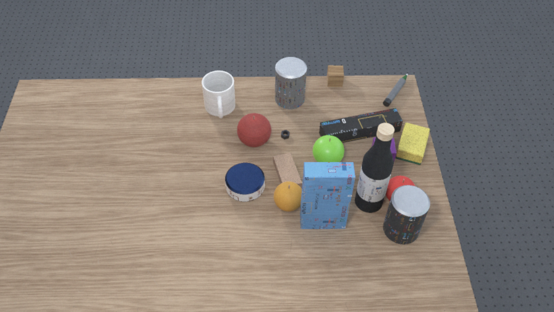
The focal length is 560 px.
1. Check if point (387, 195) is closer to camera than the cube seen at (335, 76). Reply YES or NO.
YES
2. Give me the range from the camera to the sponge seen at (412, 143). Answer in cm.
127
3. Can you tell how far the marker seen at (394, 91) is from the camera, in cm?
140
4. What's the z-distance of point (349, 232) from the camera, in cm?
116
